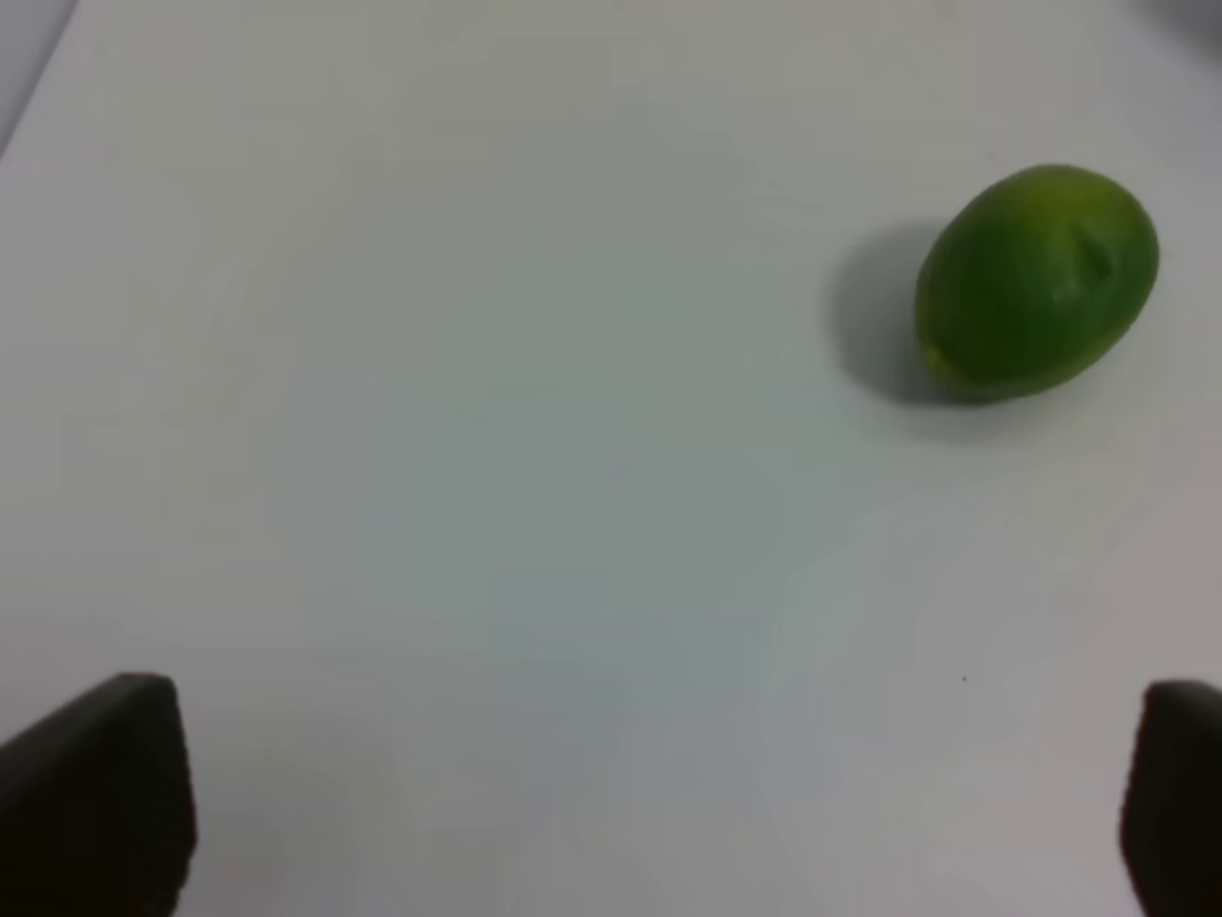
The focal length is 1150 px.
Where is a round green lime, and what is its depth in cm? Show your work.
Position in the image: (1037, 281)
Edge pixels: (957, 215), (1100, 358)
Size in the image = sqrt((1100 - 957)**2 + (358 - 215)**2) = 202 px
True size ~ 6.5 cm
Distance from the camera = focal length * true size / size in the image = 1150 * 6.5 / 202 = 37.0 cm
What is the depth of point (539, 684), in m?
0.36
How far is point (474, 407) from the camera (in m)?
0.41
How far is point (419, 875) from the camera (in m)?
0.33
